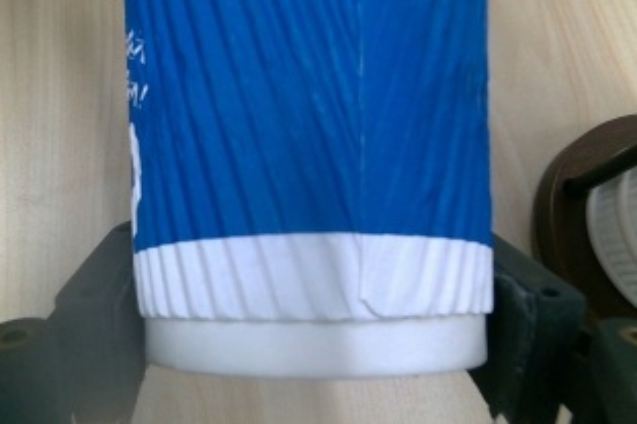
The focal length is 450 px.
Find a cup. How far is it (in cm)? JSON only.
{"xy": [314, 128], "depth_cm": 5.7}
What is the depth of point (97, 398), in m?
0.07
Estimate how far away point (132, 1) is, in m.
0.07
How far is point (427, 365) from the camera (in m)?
0.06
